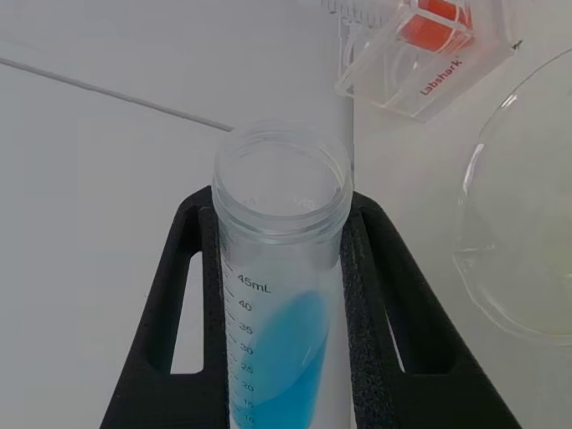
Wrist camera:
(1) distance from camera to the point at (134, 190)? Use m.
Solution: 0.388 m
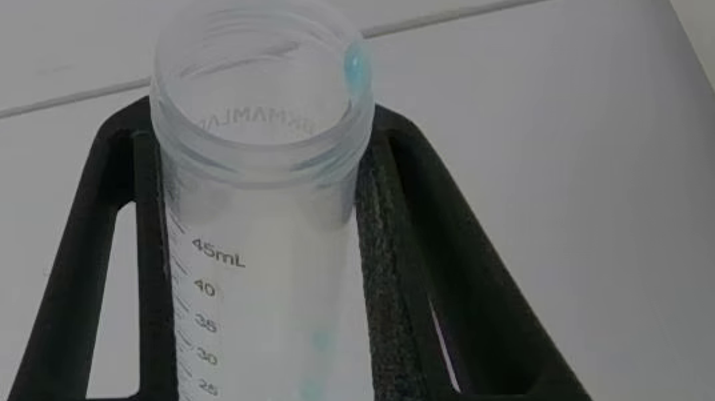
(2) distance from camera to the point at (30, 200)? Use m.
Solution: 0.386 m
